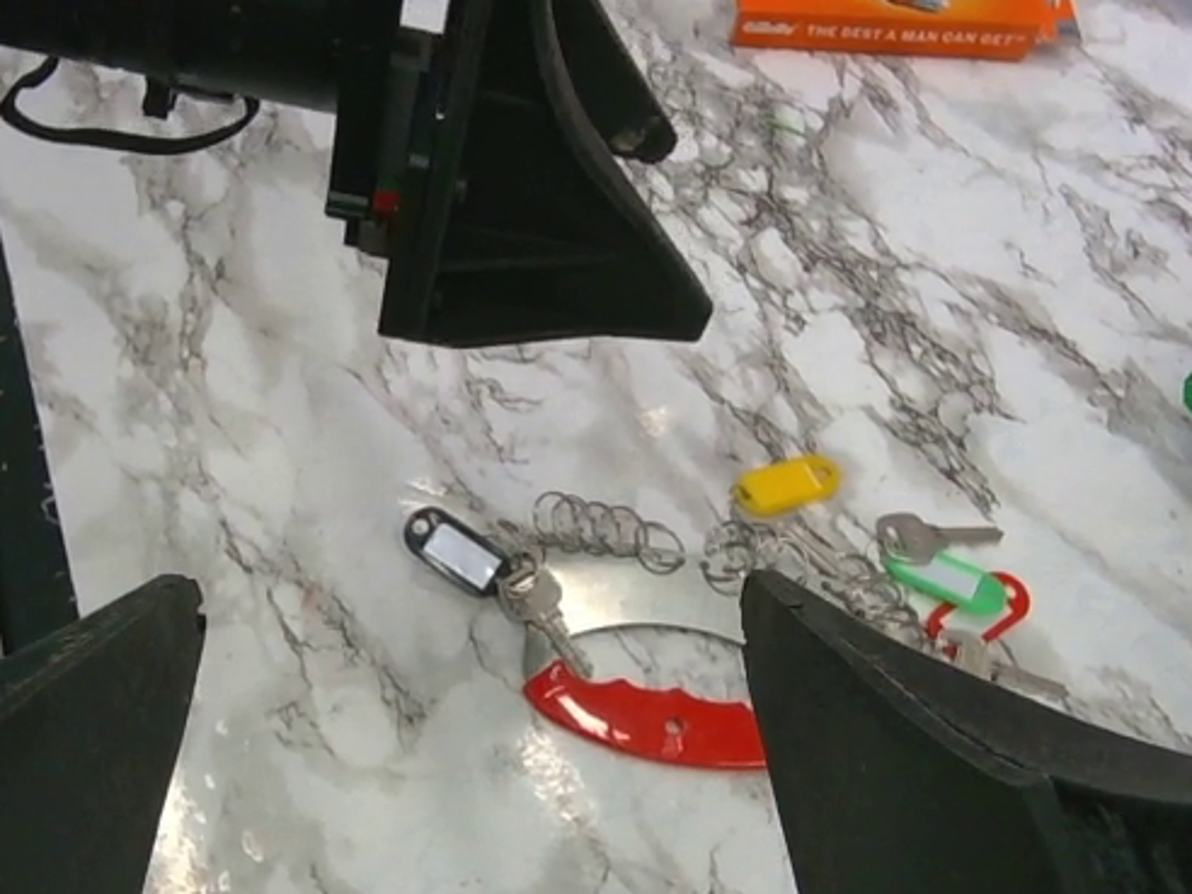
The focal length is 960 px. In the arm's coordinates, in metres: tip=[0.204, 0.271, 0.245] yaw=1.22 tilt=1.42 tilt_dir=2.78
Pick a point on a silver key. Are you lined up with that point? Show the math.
Silver key: at (914, 539)
Where the gripper would land if lowered straight down: (477, 855)
Error right in the picture ≈ 0.189 m
Error up in the picture ≈ 0.124 m
Picture right, in the arm's axes = (cos(yaw), sin(yaw)) = (cos(1.22), sin(1.22)) = (0.344, 0.939)
Picture up, in the arm's axes = (-sin(yaw), cos(yaw)) = (-0.939, 0.344)
Move = error right × picture right + error up × picture up = 0.189 × (0.344, 0.939) + 0.124 × (-0.939, 0.344) = (-0.051, 0.220) m
Target = tip + move = (0.204, 0.271) + (-0.051, 0.220) = (0.153, 0.491) m
Distance to move = √((-0.051)² + 0.220²) = 0.226 m
Lined up (within 0.02 m)? 0.226 ≥ 0.02, so no
